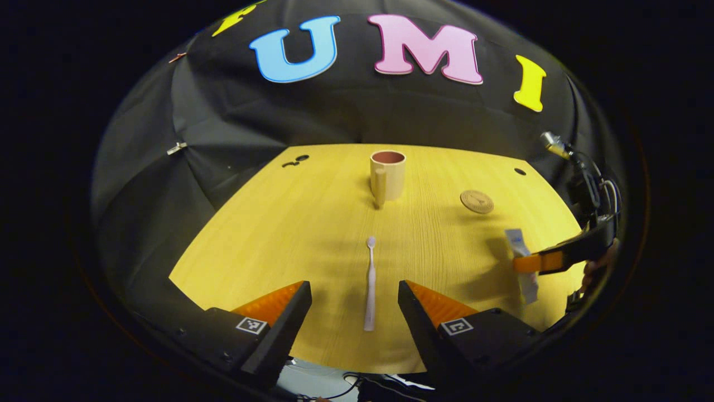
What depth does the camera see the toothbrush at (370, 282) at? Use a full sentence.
The depth of the toothbrush at (370, 282) is 0.237 m.
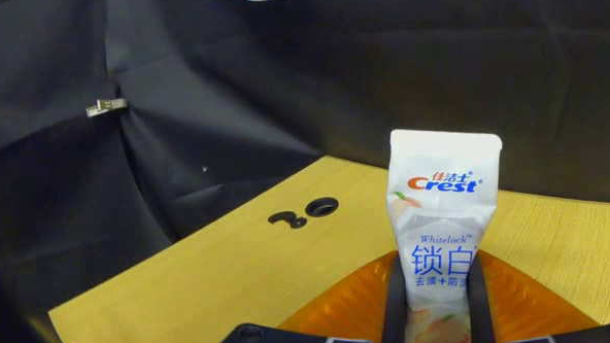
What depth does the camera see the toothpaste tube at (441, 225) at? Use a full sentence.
The depth of the toothpaste tube at (441, 225) is 0.114 m.
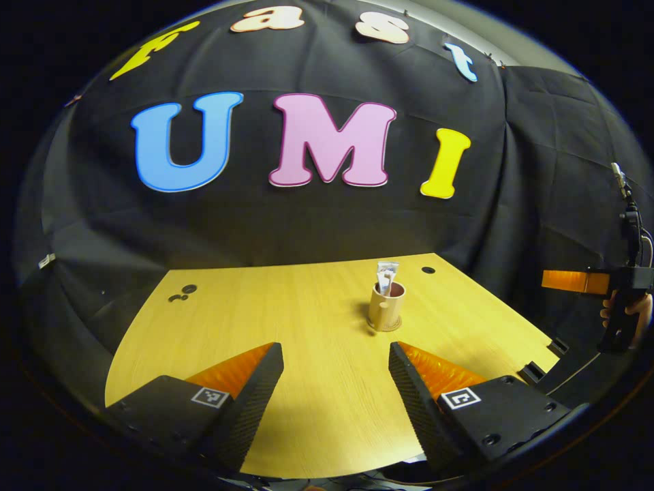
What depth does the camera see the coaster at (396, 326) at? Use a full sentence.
The depth of the coaster at (396, 326) is 0.471 m.
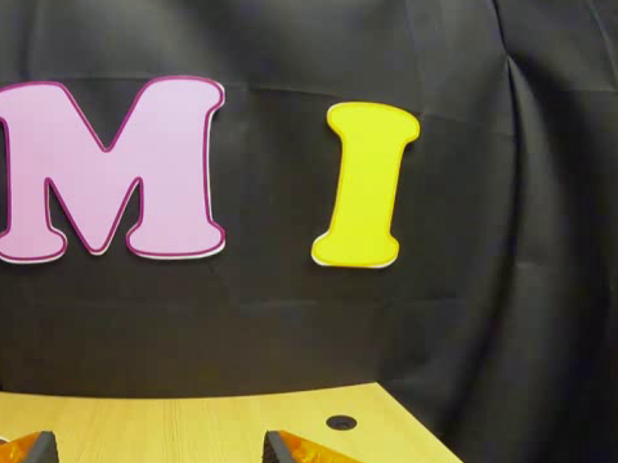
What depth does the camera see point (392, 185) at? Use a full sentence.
The depth of point (392, 185) is 0.713 m.
